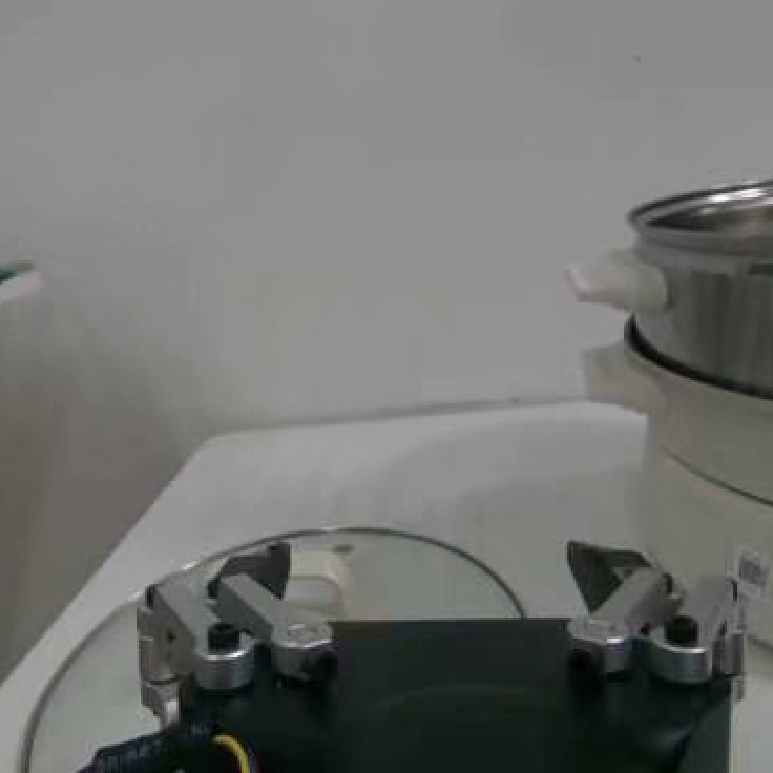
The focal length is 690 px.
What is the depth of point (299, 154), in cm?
67.6
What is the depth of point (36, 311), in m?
0.758
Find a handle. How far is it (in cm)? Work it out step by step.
Position in the image: (620, 280)
Edges: (570, 281), (666, 281)
Apparent size = 666 − 570 = 96 px
Actual size ≈ 5.2 cm
Distance from the camera = focal length × actual size ÷ apparent size = 690 × 5.2 ÷ 96 = 37.4 cm
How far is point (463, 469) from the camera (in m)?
0.615
